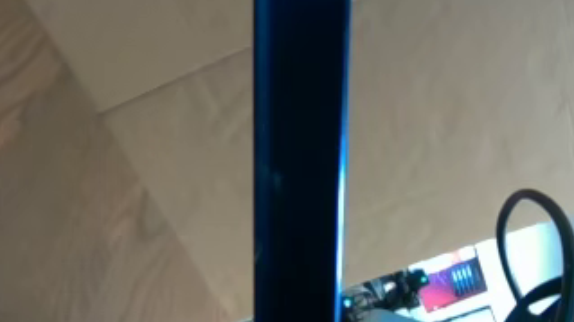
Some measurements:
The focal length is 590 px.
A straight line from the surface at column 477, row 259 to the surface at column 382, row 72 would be 254.1 centimeters long.
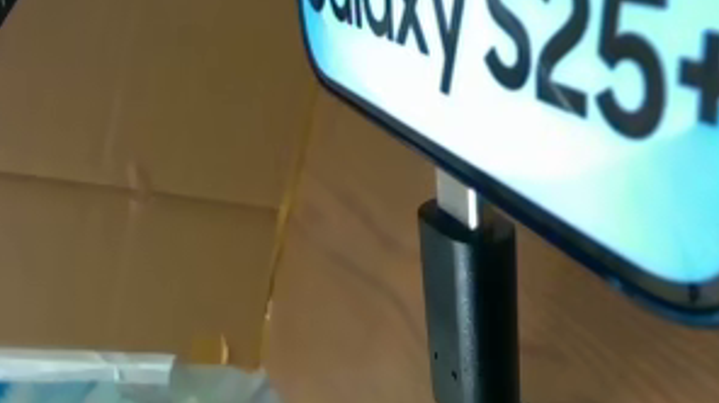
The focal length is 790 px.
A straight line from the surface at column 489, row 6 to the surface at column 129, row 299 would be 98.2 centimeters long.
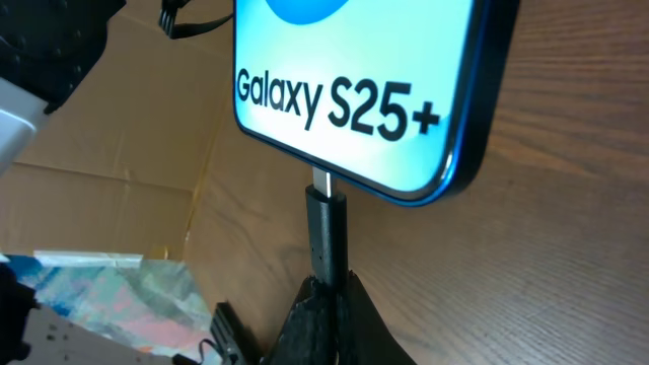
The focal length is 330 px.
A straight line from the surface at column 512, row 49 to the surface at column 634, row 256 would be 19.3 centimeters long.
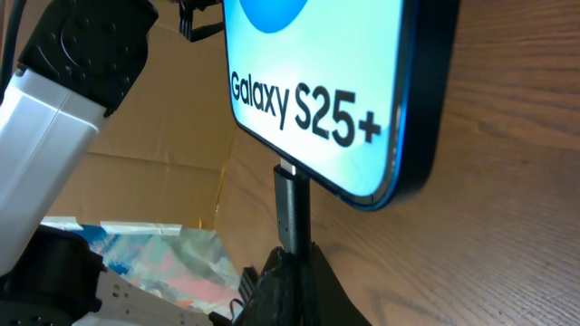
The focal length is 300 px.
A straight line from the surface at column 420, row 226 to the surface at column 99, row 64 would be 32.9 centimeters long.
